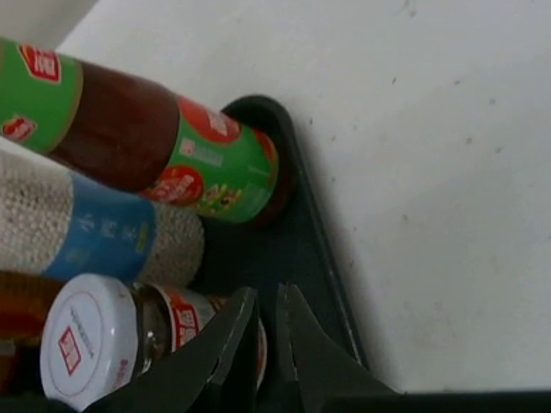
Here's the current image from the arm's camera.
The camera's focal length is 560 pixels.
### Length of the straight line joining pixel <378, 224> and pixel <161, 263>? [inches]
5.1 in

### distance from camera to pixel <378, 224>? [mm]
265 mm

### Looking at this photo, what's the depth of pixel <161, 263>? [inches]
12.7 in

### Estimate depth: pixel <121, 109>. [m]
0.230 m

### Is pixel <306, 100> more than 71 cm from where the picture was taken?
nope

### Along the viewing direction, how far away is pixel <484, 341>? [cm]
21.7 cm

